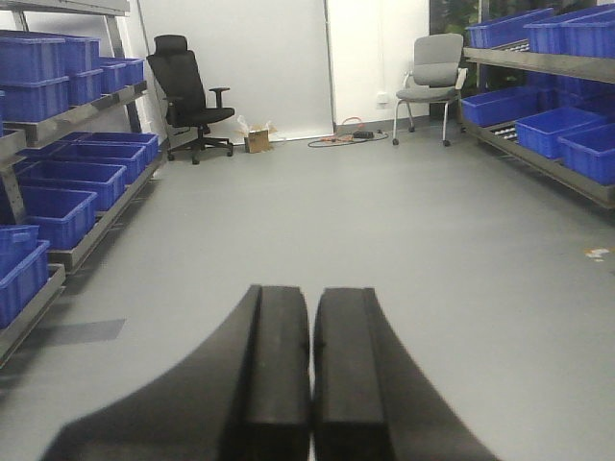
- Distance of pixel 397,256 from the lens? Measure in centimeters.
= 218.9
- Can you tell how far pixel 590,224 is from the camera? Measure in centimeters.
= 230.6
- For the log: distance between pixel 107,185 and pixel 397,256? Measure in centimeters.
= 151.4
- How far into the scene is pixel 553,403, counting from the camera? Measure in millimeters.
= 1287
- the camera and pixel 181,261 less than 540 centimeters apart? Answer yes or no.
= Yes
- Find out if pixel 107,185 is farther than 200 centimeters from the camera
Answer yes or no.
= Yes
